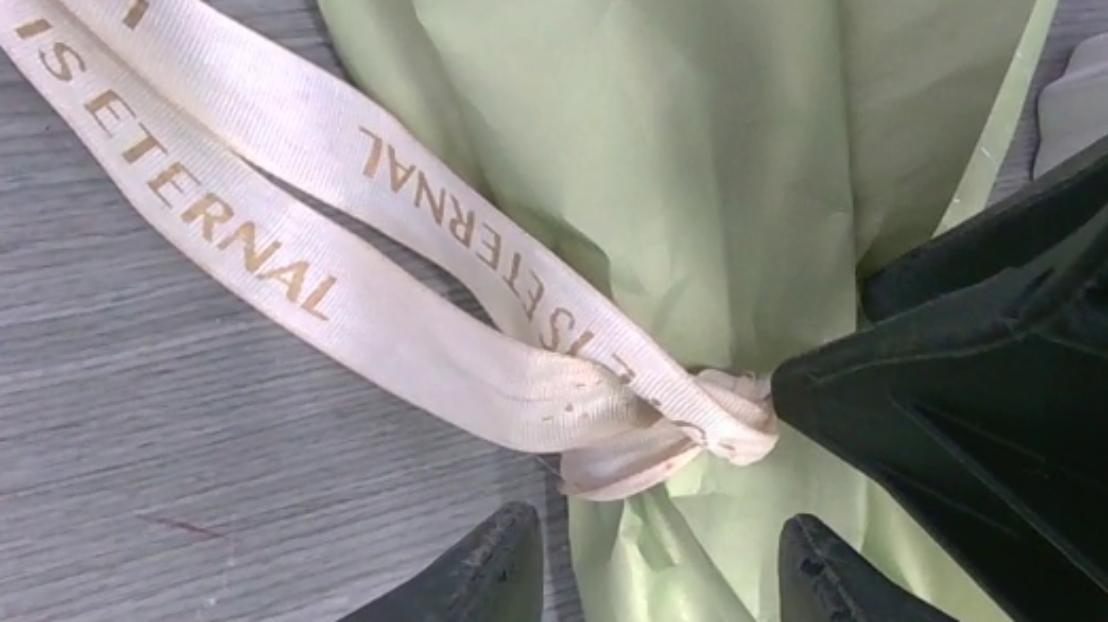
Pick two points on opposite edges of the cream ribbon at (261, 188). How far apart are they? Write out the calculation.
Actual size ≈ 4.8 cm
Edges: (204, 269), (339, 81)
Size in pixels = √((339 − 204)² + (269 − 81)²) = 231 px
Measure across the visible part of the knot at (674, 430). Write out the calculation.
Actual size ≈ 4.6 cm
Edges: (562, 462), (768, 405)
Size in pixels = √((768 − 562)² + (462 − 405)²) = 214 px
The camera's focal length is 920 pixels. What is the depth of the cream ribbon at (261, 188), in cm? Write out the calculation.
Distance from the camera = focal length × actual size ÷ size in pixels = 920 × 4.8 ÷ 231 = 19.1 cm
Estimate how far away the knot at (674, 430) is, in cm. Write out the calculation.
Distance from the camera = focal length × actual size ÷ size in pixels = 920 × 4.6 ÷ 214 = 19.8 cm
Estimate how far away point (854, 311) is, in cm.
19.4
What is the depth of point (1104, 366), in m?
0.12
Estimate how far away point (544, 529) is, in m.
0.23
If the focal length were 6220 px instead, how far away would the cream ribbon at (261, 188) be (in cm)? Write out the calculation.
Distance from the camera = focal length × actual size ÷ size in pixels = 6220 × 4.8 ÷ 231 = 129.2 cm
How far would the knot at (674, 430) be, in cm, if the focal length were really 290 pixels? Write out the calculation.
Distance from the camera = focal length × actual size ÷ size in pixels = 290 × 4.6 ÷ 214 = 6.2 cm
